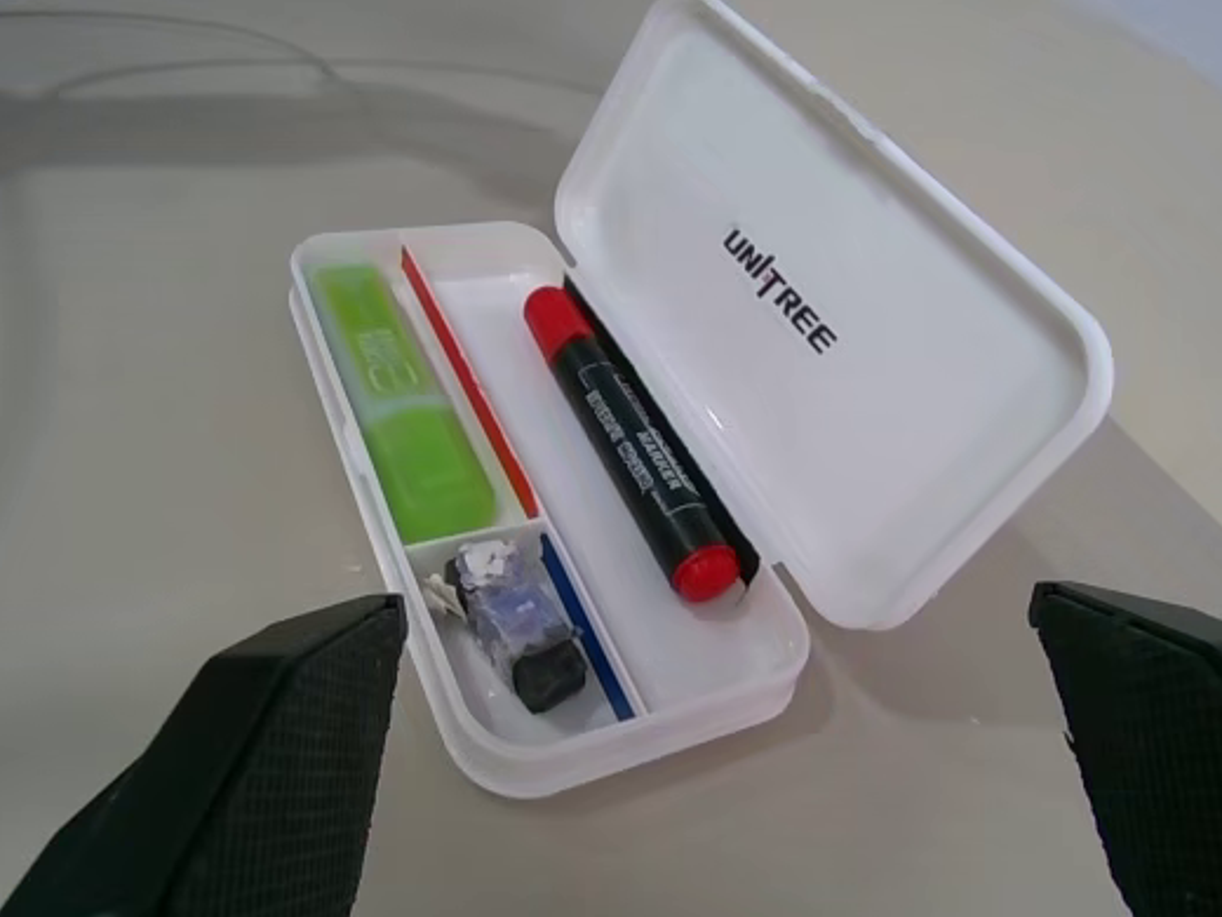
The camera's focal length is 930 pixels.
Placing cropped thumbnails of the red marker at (699, 563) and the green highlighter at (433, 480) side by side in their original left-to-right order, which would be at the left end, the red marker at (699, 563) or the green highlighter at (433, 480)?

the green highlighter

Would moving the green highlighter at (433, 480) a bit to the right, as the camera sees it, bring it sideways closer to the red marker at (699, 563)?

yes

